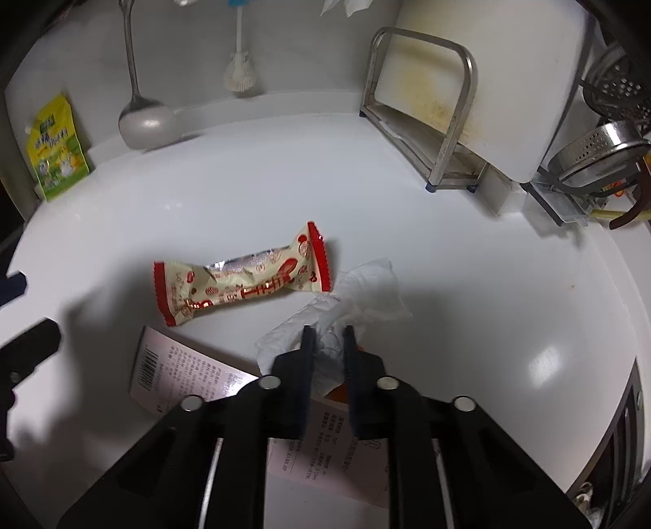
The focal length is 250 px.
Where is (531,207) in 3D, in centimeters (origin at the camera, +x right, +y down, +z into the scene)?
(28.1, -9.6, 24.8)

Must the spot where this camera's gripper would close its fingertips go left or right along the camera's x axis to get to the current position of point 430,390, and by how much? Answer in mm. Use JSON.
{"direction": "right", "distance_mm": 65}

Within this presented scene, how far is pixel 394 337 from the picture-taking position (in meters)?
0.157

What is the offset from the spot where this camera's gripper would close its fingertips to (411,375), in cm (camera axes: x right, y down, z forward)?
(5.2, 2.6, 1.4)

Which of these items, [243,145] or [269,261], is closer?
[269,261]

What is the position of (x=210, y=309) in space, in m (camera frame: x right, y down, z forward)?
(-0.079, 0.022, 0.156)

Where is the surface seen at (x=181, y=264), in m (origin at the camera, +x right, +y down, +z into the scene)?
(-0.089, -0.008, 0.134)

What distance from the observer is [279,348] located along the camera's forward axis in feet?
0.415

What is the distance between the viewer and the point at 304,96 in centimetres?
31.2

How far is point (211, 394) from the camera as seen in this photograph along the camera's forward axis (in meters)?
0.113

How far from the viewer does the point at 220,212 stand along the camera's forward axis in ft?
0.674

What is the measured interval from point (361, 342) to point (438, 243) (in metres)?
0.118

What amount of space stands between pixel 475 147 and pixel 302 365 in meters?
0.228

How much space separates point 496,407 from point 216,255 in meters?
0.240

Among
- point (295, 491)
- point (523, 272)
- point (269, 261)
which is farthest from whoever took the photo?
point (523, 272)

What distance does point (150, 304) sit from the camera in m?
0.152

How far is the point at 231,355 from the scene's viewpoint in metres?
0.141

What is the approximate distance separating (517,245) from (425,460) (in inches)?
10.66

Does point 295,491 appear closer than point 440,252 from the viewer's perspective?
Yes

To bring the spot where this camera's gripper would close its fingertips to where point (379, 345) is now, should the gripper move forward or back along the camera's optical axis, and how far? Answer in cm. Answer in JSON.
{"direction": "forward", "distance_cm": 2.4}

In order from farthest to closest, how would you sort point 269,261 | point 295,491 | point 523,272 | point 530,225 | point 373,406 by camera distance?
point 530,225
point 523,272
point 269,261
point 295,491
point 373,406

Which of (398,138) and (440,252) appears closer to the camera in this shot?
(440,252)

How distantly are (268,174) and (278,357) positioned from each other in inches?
7.96

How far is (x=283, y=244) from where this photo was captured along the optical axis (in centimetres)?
19.0

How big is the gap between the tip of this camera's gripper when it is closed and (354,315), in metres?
0.023

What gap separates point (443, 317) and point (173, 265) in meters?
0.186

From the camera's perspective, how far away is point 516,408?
0.422ft
